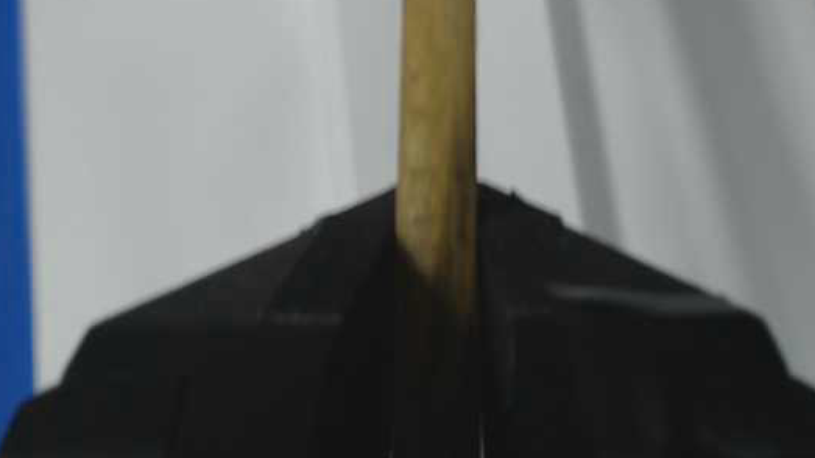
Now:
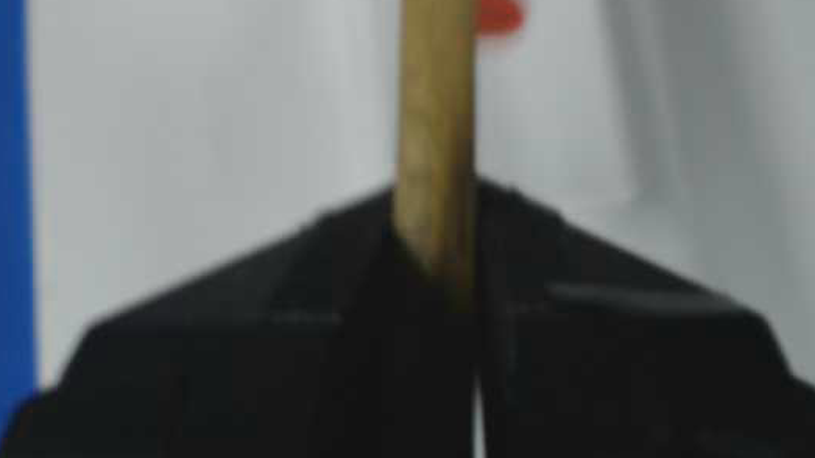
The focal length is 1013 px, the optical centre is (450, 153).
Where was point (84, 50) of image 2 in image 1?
[92, 285]
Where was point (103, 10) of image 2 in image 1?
[111, 241]
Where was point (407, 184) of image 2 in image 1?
moved
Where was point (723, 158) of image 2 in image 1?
hidden
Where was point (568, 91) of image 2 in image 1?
hidden
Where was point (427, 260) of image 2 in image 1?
moved
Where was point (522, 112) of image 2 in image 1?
hidden
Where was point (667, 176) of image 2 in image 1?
hidden
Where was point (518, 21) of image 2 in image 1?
hidden
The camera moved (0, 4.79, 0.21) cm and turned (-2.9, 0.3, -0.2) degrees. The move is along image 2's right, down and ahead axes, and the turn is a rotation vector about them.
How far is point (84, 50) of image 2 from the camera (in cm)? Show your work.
In image 1: (92, 285)
Lens distortion: small
Without the rotation = (92, 285) rotated by (2.9, -0.3, 0.2) degrees = (88, 232)
Shift in y = 232 - 50 = 182 px
Pixels from centre = 232 - 153 = 79 px
Depth = (focal length × move down - pixels from centre × move ahead) / shift = (1013 × 4.79 - 79 × 0.21) / 182 = (4852.27 - 16.59) / 182 = 4835.68 / 182 = 26.6 cm
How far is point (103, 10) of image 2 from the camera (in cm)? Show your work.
In image 1: (111, 241)
Lens distortion: small
Without the rotation = (111, 241) rotated by (2.9, -0.3, 0.2) degrees = (106, 188)
Shift in y = 188 - 10 = 178 px
Pixels from centre = 188 - 153 = 35 px
Depth = (focal length × move down - pixels from centre × move ahead) / shift = (1013 × 4.79 - 35 × 0.21) / 178 = (4852.27 - 7.35) / 178 = 4844.92 / 178 = 27.2 cm
